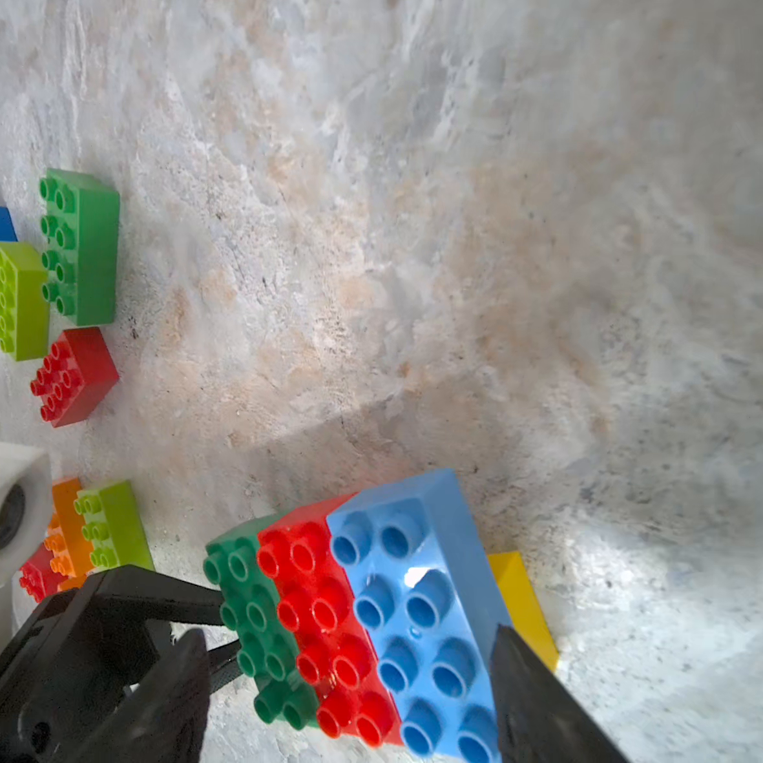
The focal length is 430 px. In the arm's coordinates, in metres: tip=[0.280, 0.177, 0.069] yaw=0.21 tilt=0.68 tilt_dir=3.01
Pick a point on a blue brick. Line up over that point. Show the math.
Blue brick: at (407, 548)
Spot straight below the gripper: (386, 602)
Offset right in the picture: about 0.003 m
Offset up in the picture: about 0.014 m
Picture right, in the arm's axes = (cos(yaw), sin(yaw)) = (cos(0.21), sin(0.21)) = (0.978, 0.208)
Picture up, in the arm's axes = (-sin(yaw), cos(yaw)) = (-0.208, 0.978)
Move = offset right * picture right + offset up * picture up = 0.003 * (0.978, 0.208) + 0.014 * (-0.208, 0.978) = (0.000, 0.014) m
Goal = tip + move = (0.280, 0.177) + (0.000, 0.014) = (0.280, 0.191) m
Distance to move = sqrt(0.000^2 + 0.014^2) = 0.014 m
Already lined up (within 0.02 m)? 0.014 < 0.02, so yes
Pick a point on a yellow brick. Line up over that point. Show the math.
Yellow brick: at (506, 562)
Spot straight below the gripper: (386, 602)
Offset right in the picture: about 0.018 m
Offset up in the picture: about -0.002 m
Picture right, in the arm's axes = (cos(yaw), sin(yaw)) = (cos(0.21), sin(0.21)) = (0.978, 0.208)
Picture up, in the arm's axes = (-sin(yaw), cos(yaw)) = (-0.208, 0.978)
Move = offset right * picture right + offset up * picture up = 0.018 * (0.978, 0.208) + (-0.002) * (-0.208, 0.978) = (0.018, 0.002) m
Goal = tip + move = (0.280, 0.177) + (0.018, 0.002) = (0.298, 0.179) m
Distance to move = sqrt(0.018^2 + 0.002^2) = 0.018 m
Already lined up (within 0.02 m)? 0.018 < 0.02, so yes
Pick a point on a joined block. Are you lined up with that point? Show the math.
Joined block: at (20, 306)
Spot straight below the gripper: (386, 602)
Offset right in the picture: about -0.286 m
Offset up in the picture: about 0.054 m
Picture right, in the arm's axes = (cos(yaw), sin(yaw)) = (cos(0.21), sin(0.21)) = (0.978, 0.208)
Picture up, in the arm's axes = (-sin(yaw), cos(yaw)) = (-0.208, 0.978)
Move = offset right * picture right + offset up * picture up = -0.286 * (0.978, 0.208) + 0.054 * (-0.208, 0.978) = (-0.291, -0.007) m
Goal = tip + move = (0.280, 0.177) + (-0.291, -0.007) = (-0.011, 0.170) m
Distance to move = sqrt((-0.291)^2 + (-0.007)^2) = 0.291 m
Lined up (within 0.02 m)? 0.291 >= 0.02, so no
